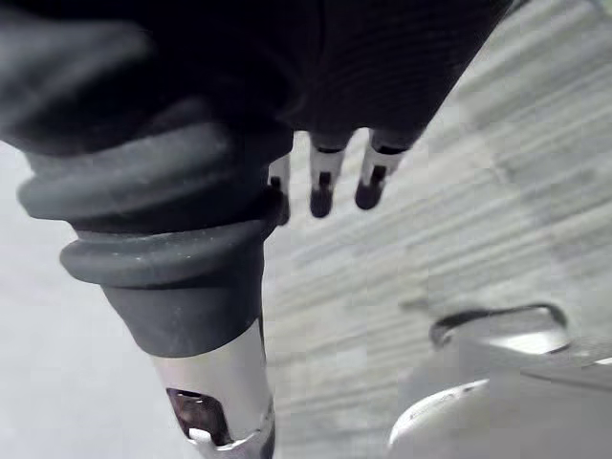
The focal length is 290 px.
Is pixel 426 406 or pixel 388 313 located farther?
pixel 388 313

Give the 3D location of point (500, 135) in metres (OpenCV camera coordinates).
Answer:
(0.382, -0.198, 0.549)

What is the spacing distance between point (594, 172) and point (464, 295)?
0.291m

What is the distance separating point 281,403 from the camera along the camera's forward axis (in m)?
0.656

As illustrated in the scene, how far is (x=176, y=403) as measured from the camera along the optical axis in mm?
77

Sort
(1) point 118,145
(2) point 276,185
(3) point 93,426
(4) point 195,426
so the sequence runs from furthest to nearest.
(3) point 93,426 → (2) point 276,185 → (4) point 195,426 → (1) point 118,145

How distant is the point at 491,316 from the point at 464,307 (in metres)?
0.044

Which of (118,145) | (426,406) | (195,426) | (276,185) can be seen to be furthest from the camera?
(426,406)

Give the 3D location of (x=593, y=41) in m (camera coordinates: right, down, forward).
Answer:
(0.532, -0.357, 0.504)

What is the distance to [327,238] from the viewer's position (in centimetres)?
67.2

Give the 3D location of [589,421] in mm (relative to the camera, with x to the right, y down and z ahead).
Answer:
(190, 118, 184)

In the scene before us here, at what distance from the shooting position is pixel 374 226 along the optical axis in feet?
2.057

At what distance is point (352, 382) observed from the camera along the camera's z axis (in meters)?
0.594

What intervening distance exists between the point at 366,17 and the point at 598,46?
75.9 centimetres

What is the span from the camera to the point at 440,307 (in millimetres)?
545

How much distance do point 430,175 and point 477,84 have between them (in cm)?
20.1

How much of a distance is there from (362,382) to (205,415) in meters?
0.582

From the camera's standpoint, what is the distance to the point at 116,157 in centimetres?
4.5

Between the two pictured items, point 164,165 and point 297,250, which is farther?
point 297,250

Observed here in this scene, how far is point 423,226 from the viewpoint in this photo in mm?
583

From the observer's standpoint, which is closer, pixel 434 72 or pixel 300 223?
pixel 434 72

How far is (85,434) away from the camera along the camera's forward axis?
46.4 centimetres

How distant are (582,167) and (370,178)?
568 millimetres
